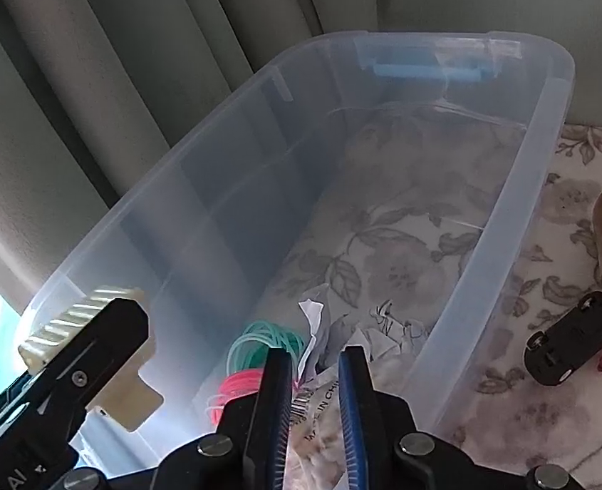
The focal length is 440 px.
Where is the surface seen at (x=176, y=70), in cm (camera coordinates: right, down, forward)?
(-10.3, -14.4, 33.1)

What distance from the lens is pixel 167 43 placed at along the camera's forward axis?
1.039 feet

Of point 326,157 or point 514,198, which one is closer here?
point 514,198

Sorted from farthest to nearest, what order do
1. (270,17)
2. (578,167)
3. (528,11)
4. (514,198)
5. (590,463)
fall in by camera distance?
1. (270,17)
2. (578,167)
3. (528,11)
4. (590,463)
5. (514,198)

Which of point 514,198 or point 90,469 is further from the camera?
point 514,198

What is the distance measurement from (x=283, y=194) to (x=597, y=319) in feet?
0.809

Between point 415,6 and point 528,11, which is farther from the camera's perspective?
point 415,6

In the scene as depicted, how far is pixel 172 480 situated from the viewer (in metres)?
0.067

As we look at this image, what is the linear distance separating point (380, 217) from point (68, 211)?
263mm

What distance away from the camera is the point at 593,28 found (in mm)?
272

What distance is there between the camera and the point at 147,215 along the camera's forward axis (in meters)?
0.252

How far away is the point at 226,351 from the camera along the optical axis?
1.073 feet

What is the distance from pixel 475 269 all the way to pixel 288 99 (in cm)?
22.6

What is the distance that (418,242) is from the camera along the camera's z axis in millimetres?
360

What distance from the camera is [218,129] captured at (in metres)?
0.278

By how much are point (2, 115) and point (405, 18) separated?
352 millimetres

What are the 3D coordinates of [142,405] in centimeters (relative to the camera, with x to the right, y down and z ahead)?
(-6.6, 6.6, 16.4)

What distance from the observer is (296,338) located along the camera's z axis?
11.48 inches

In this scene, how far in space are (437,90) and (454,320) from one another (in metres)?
0.207

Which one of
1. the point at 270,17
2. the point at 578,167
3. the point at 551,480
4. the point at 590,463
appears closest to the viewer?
the point at 551,480

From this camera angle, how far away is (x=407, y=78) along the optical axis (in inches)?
11.20

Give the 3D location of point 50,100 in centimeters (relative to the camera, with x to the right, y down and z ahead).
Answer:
(-15.8, -9.1, 23.3)

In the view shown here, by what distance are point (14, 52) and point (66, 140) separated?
0.226 feet
